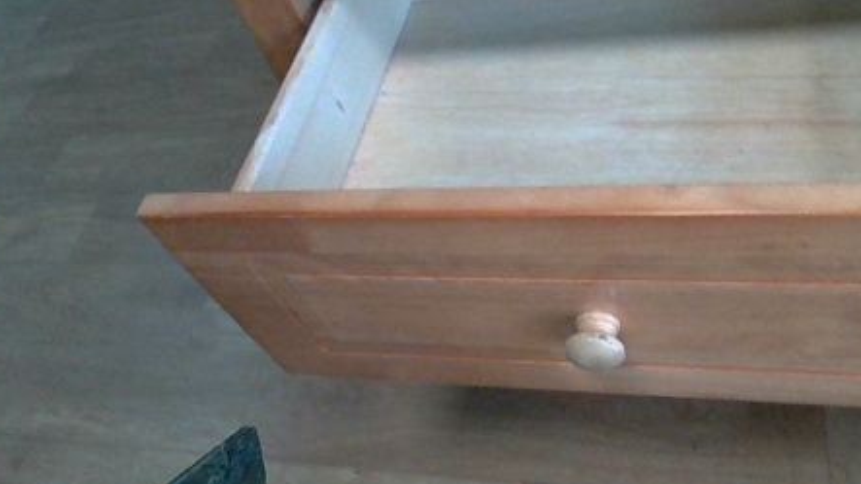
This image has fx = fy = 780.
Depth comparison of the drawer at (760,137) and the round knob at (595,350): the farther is the drawer.
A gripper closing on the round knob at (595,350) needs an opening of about 2 cm.
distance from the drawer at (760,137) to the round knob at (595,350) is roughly 18 cm
